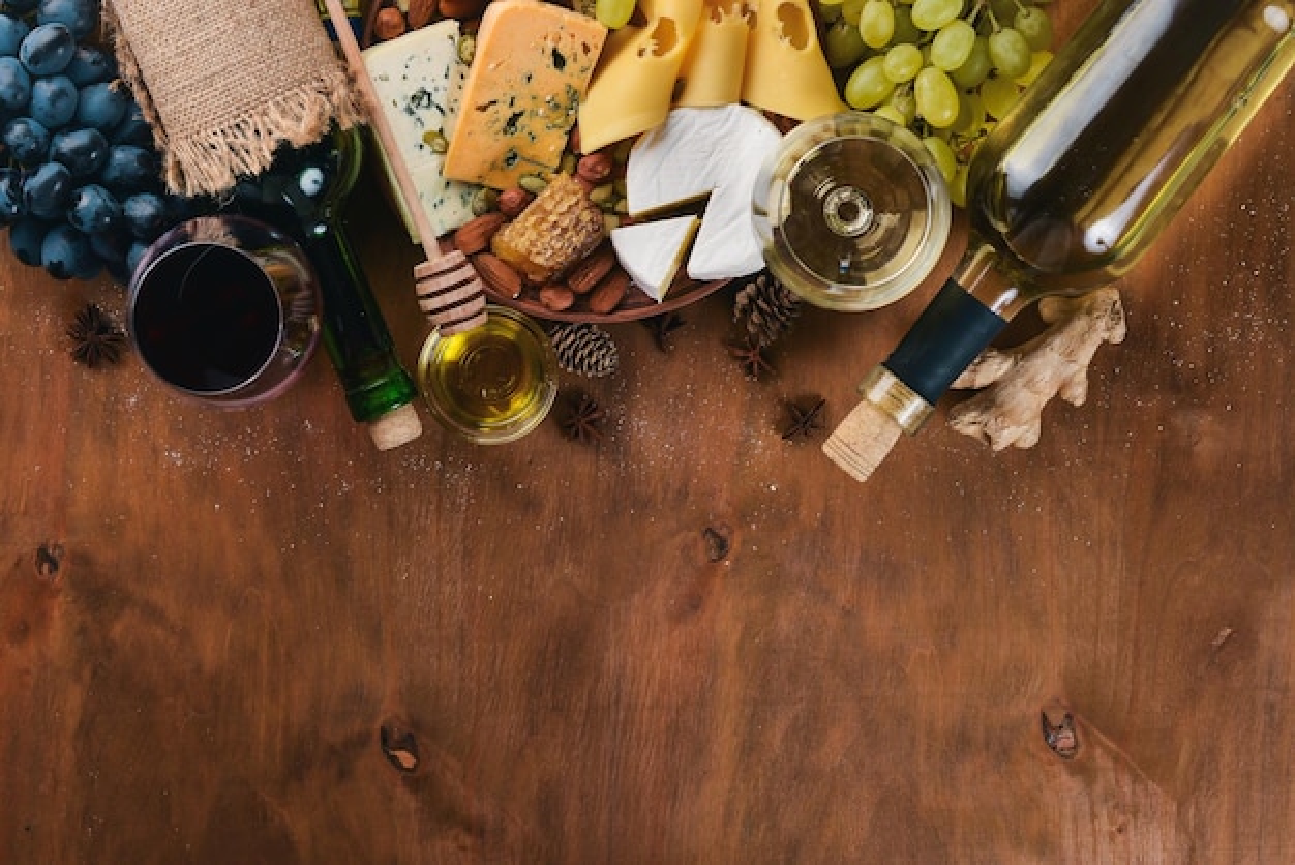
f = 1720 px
Operator: I'd like to know the width of the brie cheese wheel at (706, 174). Measure in mm. Answer in JSON.
Robot: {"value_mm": 80}
Operator: how wide the cork stopper at (876, 423) is (mm)? Answer in JSON.
Robot: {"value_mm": 25}
Operator: Estimate the camera's range to the wine bottle at (340, 278). Measure in mm. Answer in JSON.
Robot: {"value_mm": 800}
Operator: How long is the ginger root at (1037, 371) (mm)? Answer in JSON.
Robot: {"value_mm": 99}
